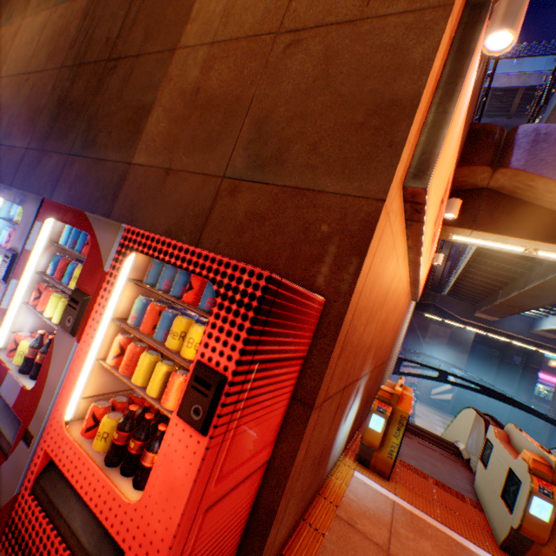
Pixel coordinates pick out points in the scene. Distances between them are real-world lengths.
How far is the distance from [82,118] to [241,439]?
16.3 feet

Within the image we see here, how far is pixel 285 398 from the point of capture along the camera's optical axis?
72.4 inches

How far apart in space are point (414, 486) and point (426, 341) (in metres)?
46.7

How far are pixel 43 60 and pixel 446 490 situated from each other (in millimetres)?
10214

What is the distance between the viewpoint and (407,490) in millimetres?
3830

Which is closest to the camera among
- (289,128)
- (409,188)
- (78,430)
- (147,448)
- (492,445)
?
(147,448)

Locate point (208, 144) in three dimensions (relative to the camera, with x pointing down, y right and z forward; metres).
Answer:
(-1.35, -0.70, 2.81)

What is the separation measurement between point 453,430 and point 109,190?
989 cm

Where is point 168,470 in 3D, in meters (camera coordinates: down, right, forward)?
(0.86, -0.49, 1.24)

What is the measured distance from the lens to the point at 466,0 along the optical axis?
227 centimetres

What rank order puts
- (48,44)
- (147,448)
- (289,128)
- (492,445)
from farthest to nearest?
1. (48,44)
2. (492,445)
3. (289,128)
4. (147,448)

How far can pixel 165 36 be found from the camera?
3.59 meters

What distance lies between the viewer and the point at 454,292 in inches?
1316

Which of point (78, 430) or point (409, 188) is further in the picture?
point (409, 188)

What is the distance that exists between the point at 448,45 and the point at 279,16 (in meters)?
1.61

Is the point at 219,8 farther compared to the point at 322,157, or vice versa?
the point at 219,8

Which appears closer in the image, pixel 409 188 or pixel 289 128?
pixel 409 188

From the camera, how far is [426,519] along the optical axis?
11.0 feet

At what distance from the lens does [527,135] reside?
8055 mm

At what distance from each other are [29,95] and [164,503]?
7.31 m

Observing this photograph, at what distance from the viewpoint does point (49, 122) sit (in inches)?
180

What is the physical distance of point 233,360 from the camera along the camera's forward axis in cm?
122

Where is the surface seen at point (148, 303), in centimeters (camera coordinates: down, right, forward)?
(16, -83, 179)
